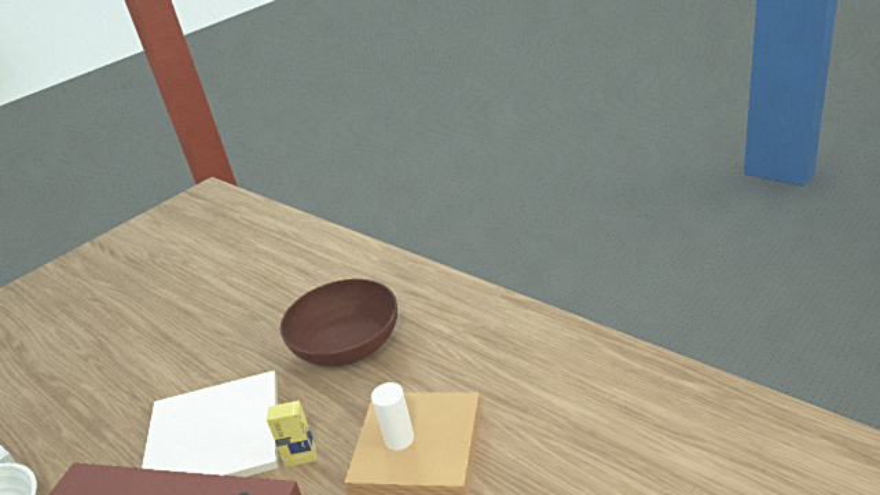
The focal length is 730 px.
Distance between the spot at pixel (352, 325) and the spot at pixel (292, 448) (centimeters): 15.3 cm
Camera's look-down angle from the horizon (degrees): 33 degrees
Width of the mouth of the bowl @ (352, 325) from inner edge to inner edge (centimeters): 10.0 cm
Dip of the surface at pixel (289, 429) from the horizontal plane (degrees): 90 degrees
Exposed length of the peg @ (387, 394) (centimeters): 4.5 cm
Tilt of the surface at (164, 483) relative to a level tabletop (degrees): 0 degrees
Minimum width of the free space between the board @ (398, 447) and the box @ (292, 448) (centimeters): 3.6 cm
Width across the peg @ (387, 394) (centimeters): 2.2 cm
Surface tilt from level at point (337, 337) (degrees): 0 degrees
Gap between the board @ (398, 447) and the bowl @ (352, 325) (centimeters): 3.9 cm
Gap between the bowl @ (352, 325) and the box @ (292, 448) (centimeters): 6.5 cm
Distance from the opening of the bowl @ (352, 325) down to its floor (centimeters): 2.9 cm
